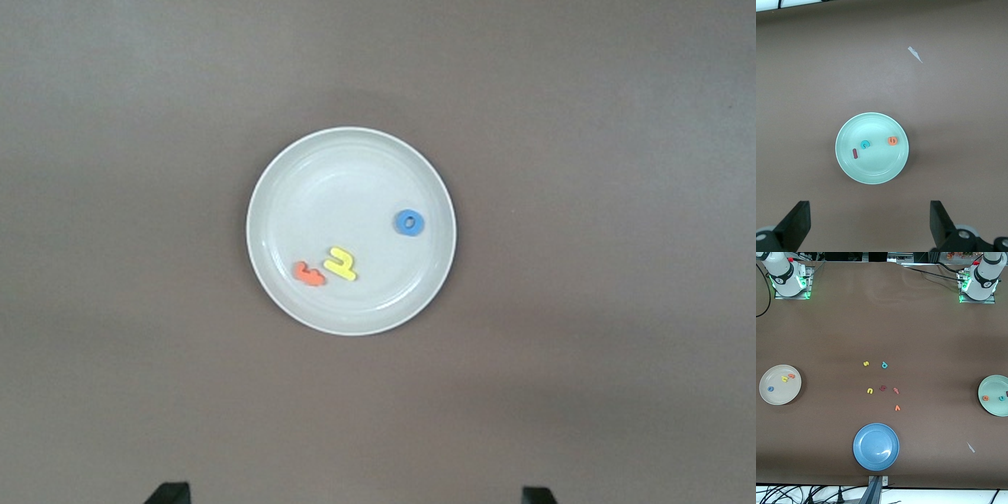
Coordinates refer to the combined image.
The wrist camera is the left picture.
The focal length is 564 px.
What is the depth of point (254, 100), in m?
0.525
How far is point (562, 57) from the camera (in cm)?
52.1
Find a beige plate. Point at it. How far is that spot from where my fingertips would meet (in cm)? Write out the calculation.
Where the fingertips would meet: at (361, 498), depth ≈ 16.4 cm
Beige plate: at (350, 176), depth ≈ 53.8 cm
Ahead = object depth - fingertip depth = 53.8 - 16.4 = 37.4 cm
Right of the fingertips ≈ -3.5 cm
Down from the fingertips ≈ -17.2 cm
Straight-line distance = √(ahead² + right² + down²) = √(37.4² + (-3.5)² + (-17.2)²) = 41.3 cm
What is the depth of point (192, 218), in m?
0.551
